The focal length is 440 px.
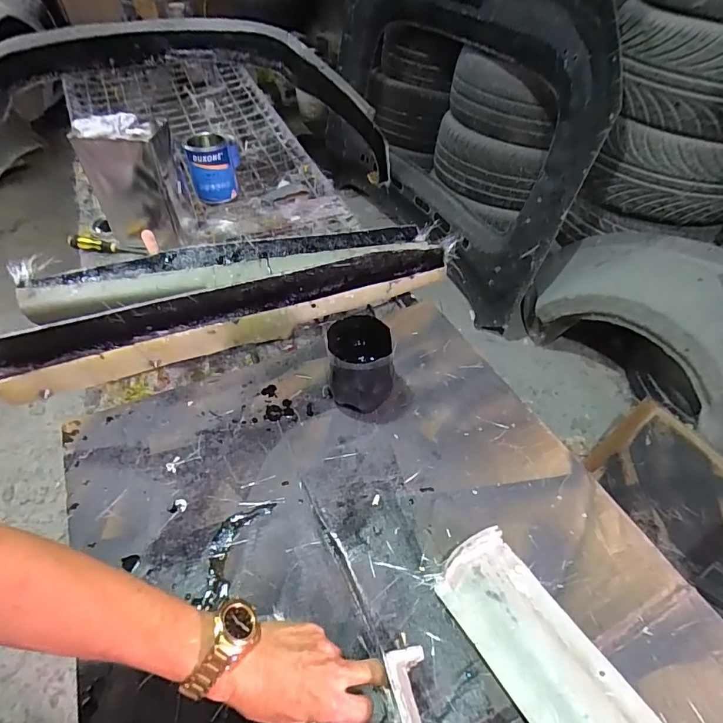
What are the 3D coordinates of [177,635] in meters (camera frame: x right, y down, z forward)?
(-0.141, 0.211, 0.339)

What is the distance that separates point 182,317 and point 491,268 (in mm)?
1303

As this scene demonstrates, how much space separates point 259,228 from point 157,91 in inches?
36.33

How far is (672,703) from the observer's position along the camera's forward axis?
1.455 ft

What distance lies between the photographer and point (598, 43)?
126.5 centimetres

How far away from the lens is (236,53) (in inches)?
66.26

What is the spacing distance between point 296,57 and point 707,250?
4.997 feet

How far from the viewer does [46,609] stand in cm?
31.1

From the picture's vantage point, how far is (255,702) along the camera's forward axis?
34.2 cm

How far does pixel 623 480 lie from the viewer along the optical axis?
4.145ft

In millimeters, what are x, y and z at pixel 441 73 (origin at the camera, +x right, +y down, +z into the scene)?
(393, -1418, 2172)

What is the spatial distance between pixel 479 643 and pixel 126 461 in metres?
0.507

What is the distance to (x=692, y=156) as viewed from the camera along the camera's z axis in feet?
4.187

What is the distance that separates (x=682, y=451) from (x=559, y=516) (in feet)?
2.701

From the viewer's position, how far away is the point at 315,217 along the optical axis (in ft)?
3.470

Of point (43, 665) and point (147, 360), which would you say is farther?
point (43, 665)

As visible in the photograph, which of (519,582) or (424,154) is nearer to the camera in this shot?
(519,582)

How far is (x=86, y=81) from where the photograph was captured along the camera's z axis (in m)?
1.479

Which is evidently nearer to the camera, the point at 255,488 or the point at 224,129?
the point at 255,488

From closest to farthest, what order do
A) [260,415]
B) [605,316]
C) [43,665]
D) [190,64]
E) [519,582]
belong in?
[519,582] < [260,415] < [43,665] < [605,316] < [190,64]

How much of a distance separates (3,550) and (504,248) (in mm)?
1642

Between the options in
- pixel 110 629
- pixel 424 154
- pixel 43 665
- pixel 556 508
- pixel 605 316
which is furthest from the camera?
pixel 424 154

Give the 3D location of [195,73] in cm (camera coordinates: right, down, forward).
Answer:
(-65.6, -114.0, 174.1)
